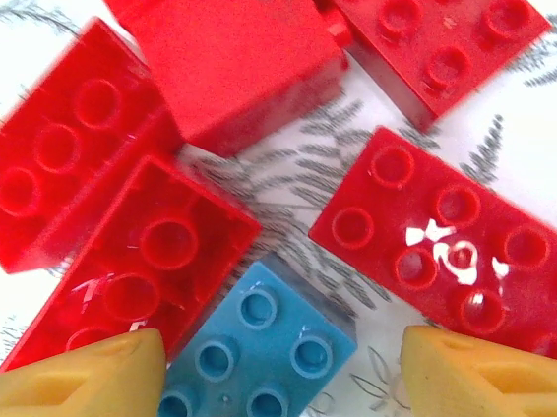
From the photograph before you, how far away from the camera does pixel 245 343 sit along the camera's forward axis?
0.303ft

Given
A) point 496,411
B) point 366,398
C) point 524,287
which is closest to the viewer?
point 496,411

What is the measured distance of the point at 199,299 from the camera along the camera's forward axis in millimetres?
93

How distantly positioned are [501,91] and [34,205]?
0.13 m

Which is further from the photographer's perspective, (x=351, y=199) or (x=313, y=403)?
(x=313, y=403)

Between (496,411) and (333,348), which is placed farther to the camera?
(333,348)

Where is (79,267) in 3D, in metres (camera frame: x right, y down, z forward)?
(-0.051, 0.015, 0.098)

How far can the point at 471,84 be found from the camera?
8.5 centimetres

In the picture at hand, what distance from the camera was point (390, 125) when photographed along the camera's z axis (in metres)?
0.11

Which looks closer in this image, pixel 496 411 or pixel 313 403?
pixel 496 411

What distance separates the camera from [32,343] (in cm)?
9.9

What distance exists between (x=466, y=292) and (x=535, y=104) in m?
0.06

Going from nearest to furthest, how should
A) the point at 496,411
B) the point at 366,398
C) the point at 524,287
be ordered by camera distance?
the point at 496,411, the point at 524,287, the point at 366,398

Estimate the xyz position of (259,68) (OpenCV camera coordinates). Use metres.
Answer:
(-0.004, -0.030, 0.080)

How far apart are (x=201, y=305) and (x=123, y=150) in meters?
0.04

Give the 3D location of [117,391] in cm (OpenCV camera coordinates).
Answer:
(-2.9, 3.3, 7.0)

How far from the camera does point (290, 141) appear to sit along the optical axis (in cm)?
11.1

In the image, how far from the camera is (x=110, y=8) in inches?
3.40

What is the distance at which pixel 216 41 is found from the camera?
0.08 metres

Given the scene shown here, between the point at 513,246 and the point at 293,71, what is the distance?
60 mm

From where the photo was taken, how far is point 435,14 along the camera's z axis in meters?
0.09

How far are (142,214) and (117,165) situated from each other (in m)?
0.01
